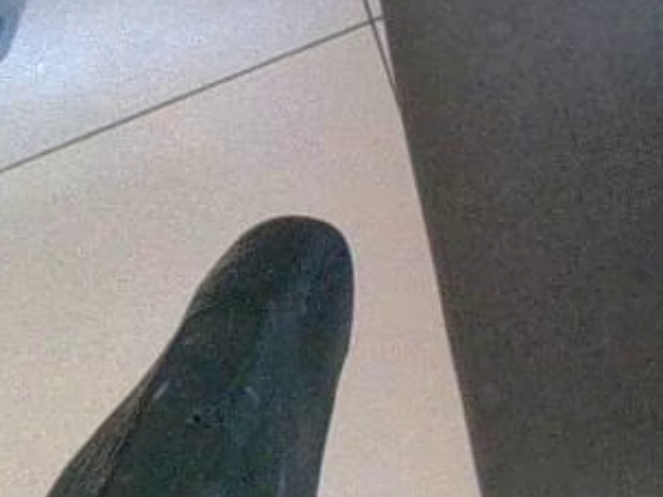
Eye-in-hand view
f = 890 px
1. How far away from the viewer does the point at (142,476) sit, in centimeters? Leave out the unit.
6
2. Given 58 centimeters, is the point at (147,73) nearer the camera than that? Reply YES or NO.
NO
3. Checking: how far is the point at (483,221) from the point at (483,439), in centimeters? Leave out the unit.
12
